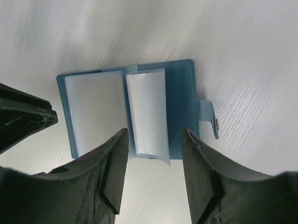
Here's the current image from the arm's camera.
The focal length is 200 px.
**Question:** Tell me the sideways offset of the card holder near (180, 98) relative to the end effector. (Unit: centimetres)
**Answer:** Right 2.5 centimeters

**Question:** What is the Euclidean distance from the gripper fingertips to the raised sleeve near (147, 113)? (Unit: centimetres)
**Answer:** 6.2 centimeters

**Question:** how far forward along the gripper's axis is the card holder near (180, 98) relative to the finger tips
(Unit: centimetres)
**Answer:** 5.4 centimeters

